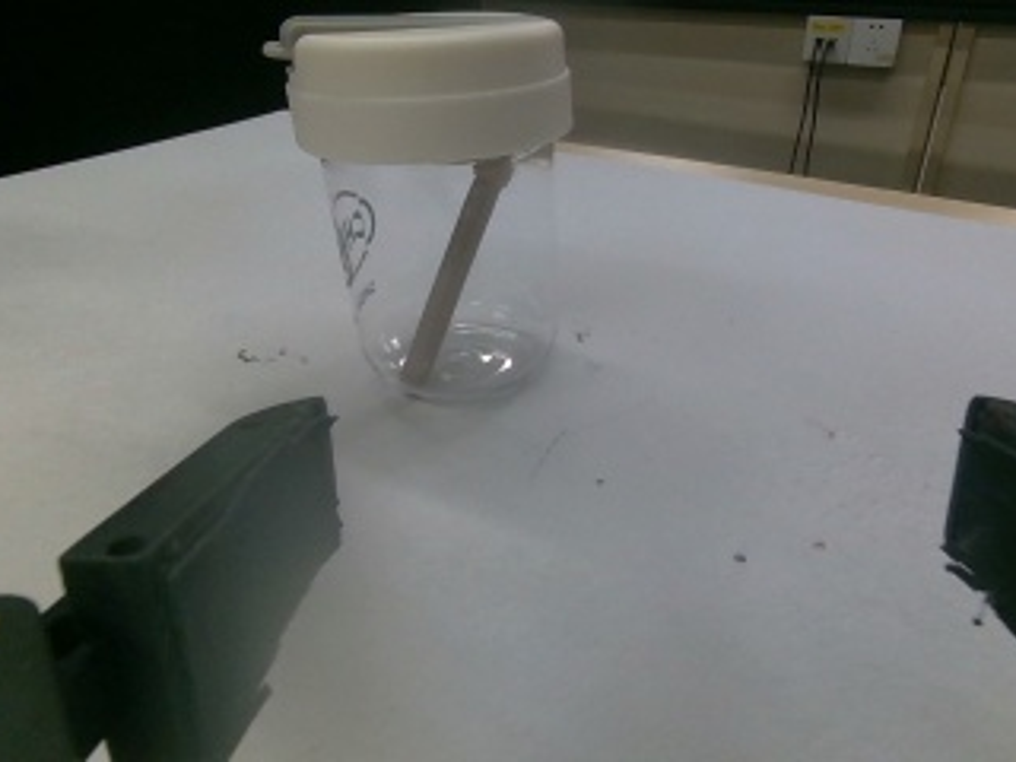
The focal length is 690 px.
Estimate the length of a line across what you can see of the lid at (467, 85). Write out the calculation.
True size ≈ 7.5 cm
Endpoints: (291, 91), (570, 83)
Apparent size = √((570 − 291)² + (91 − 83)²) = 279 px
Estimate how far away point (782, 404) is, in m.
0.233
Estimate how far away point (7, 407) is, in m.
0.236
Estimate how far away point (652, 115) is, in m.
1.601
